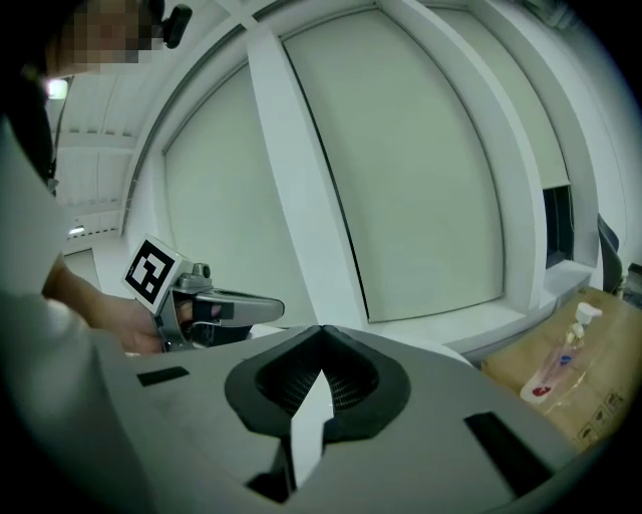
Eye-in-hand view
What depth does the camera see pixel (397, 233) at?
67.4 cm.
Which is the closer of the two, pixel (433, 274) or pixel (199, 251)?
Pixel (433, 274).
closer to camera: pixel (285, 168) or pixel (358, 197)?
Pixel (285, 168).
How far is pixel (397, 233) located from pixel (285, 168)?
58.8 cm.
Compute the norm of the vector from pixel (358, 197) to pixel (433, 274).
53.7 cm.
Looking at this photo, what's the depth of pixel (400, 213)?
64.9 cm.
